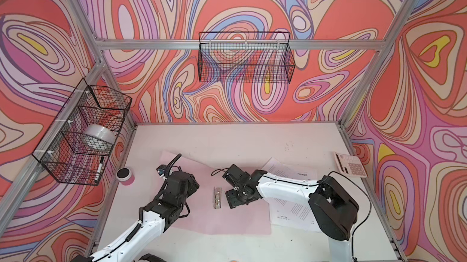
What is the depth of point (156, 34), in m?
0.914
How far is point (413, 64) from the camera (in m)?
0.799
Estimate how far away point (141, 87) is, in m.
1.098
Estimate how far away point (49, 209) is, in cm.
68.6
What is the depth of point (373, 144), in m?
1.023
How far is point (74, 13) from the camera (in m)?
0.803
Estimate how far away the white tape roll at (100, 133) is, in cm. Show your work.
Real span ≈ 11.7 cm
Edges: (85, 128), (116, 138)
Span in pixels = √((116 − 85)² + (138 − 128)²) = 33 px
Focal length ≈ 220 px
Distance = focal length × real span ÷ span in pixels = 220 × 11.7 ÷ 33 = 78.0 cm
